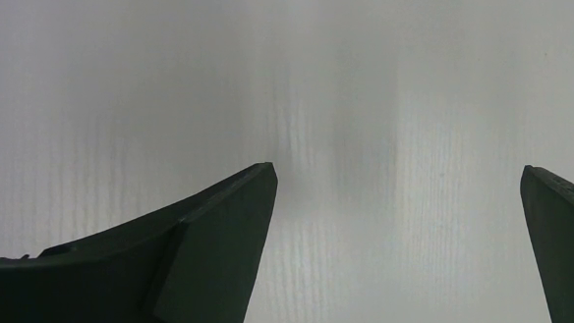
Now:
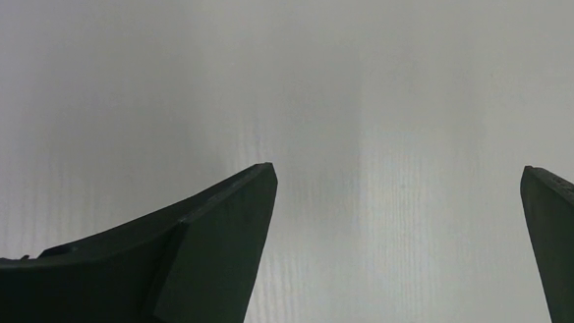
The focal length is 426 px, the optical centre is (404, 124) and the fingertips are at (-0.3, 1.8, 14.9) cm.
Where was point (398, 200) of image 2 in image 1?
[435, 189]
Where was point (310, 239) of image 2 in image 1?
[342, 226]
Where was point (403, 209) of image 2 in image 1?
[441, 199]
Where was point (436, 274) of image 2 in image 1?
[473, 267]
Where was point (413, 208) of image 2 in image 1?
[451, 198]
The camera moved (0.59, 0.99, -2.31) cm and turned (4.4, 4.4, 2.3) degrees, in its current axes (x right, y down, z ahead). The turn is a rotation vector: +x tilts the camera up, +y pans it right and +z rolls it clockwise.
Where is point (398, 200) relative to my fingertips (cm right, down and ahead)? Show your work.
Same point in image 1: (435, 189)
Lens distortion: small
With the camera's turn undone = (435, 189) rotated by (-4.4, -4.4, -2.3) degrees = (406, 222)
Disparity in y = 222 - 200 = 22 px
Pixels from centre = 222 - 124 = 98 px
Depth = (focal length * move down - pixels from centre * move ahead) / disparity = (426 * 0.99 - 98 * (-2.31)) / 22 = (421.74 - (-226.38)) / 22 = 648.12 / 22 = 29.5 cm
Right of the camera = (x - centre x) * depth / focal length = (398 - 404) * 29.5 / 426 = -0.4 cm
Down from the camera = (y - centre y) * depth / focal length = (200 - 124) * 29.5 / 426 = 5.3 cm
From the fingertips = (right, down, depth) - fingertips = (-0.4, 5.3, 29.5) - (-0.3, 1.8, 14.9) = (-0.1, 3.5, 14.6) cm
Between the fingers? no
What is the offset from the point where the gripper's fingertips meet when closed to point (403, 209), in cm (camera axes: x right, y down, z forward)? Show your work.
Same point in image 1: (441, 199)
Lens distortion: small
With the camera's turn undone = (441, 199) rotated by (-4.4, -4.4, -2.3) degrees = (412, 232)
Disparity in y = 232 - 209 = 23 px
Pixels from centre = 232 - 124 = 108 px
Depth = (focal length * move down - pixels from centre * move ahead) / disparity = (426 * 0.99 - 108 * (-2.31)) / 23 = (421.74 - (-249.48)) / 23 = 671.22 / 23 = 29.2 cm
Right of the camera = (x - centre x) * depth / focal length = (403 - 404) * 29.2 / 426 = -0.1 cm
Down from the camera = (y - centre y) * depth / focal length = (209 - 124) * 29.2 / 426 = 5.8 cm
From the fingertips = (right, down, depth) - fingertips = (-0.1, 5.8, 29.2) - (-0.3, 1.8, 14.9) = (0.2, 4.0, 14.3) cm
Between the fingers? no
